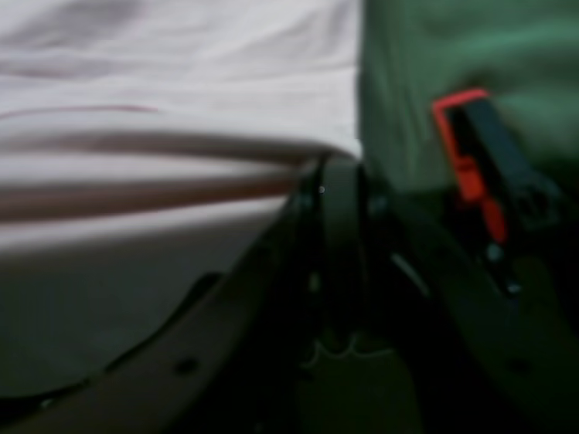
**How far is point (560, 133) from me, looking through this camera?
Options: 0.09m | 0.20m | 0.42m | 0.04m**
0.20m

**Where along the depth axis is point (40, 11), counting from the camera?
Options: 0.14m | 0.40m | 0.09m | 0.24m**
0.24m

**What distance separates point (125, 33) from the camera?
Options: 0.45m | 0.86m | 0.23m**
0.23m

